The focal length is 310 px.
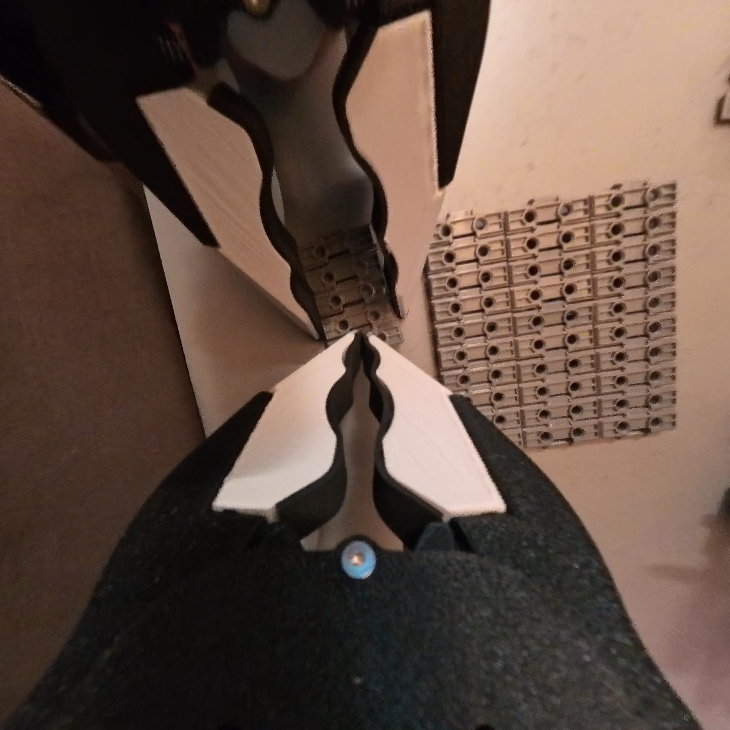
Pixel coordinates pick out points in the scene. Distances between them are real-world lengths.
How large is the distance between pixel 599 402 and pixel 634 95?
14.3cm

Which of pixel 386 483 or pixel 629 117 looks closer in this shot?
pixel 386 483

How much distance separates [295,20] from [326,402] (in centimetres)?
10.5

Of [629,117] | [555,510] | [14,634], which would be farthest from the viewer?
[629,117]

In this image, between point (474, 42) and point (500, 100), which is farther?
point (500, 100)

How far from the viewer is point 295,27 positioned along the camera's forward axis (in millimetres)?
84

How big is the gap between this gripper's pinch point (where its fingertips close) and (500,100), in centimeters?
12.5

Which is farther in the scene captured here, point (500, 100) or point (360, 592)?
point (500, 100)

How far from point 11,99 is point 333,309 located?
165mm

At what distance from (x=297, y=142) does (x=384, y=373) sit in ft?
0.406

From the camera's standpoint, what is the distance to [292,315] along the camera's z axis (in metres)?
0.137

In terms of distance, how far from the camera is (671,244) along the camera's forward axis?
14.3 centimetres

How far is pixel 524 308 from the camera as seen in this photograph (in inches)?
5.91

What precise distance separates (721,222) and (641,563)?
0.186 m

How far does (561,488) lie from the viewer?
172mm

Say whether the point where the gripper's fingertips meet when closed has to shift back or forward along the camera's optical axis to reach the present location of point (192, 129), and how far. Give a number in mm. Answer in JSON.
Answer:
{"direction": "back", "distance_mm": 73}

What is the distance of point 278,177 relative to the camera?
0.492ft

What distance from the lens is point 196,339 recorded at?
164mm

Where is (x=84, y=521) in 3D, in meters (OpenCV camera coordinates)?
(-0.129, 0.072, 0.141)

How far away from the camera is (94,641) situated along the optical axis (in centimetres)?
4.6

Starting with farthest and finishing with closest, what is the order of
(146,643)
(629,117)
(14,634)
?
(629,117)
(14,634)
(146,643)

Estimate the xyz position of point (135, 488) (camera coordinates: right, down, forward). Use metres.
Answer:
(-0.114, 0.062, 0.153)

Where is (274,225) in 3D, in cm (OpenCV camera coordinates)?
(-3.3, -5.0, 11.0)

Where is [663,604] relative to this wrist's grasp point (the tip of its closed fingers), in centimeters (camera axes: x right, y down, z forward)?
(17.6, 15.6, 2.8)

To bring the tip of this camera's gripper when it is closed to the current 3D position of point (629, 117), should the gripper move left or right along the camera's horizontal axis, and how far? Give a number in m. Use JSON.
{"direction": "right", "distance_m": 0.122}

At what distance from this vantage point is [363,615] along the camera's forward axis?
0.150ft
